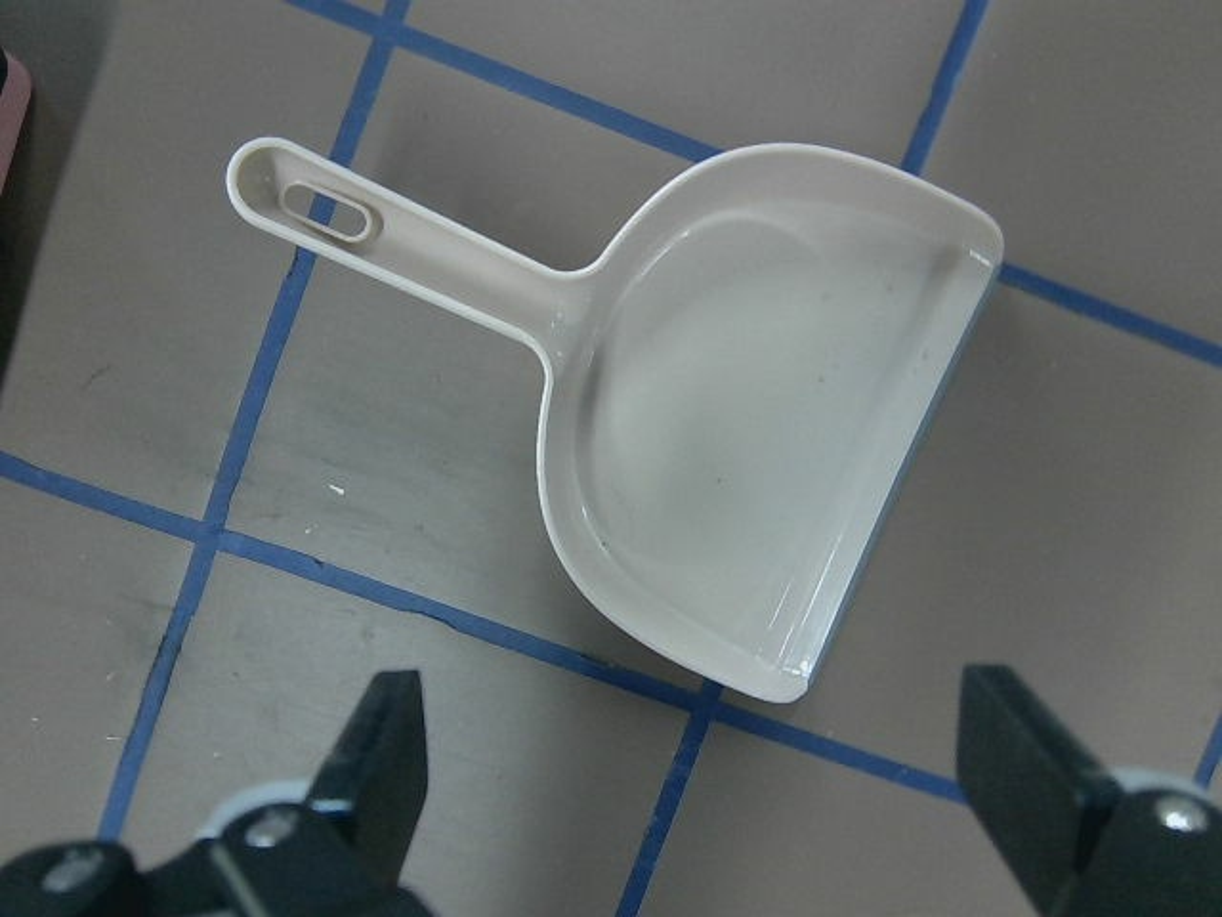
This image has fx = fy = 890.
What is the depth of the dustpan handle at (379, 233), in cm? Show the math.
Real span ≈ 13.0 cm
Edges: (229, 163), (573, 325)
Span in the image = √((573 − 229)² + (325 − 163)²) = 380 px
Depth = focal length × real span / span in the image = 890 × 13.0 / 380 = 30.4 cm
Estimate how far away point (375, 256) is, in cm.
32.6
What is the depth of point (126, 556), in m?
0.401
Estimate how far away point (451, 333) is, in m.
0.400
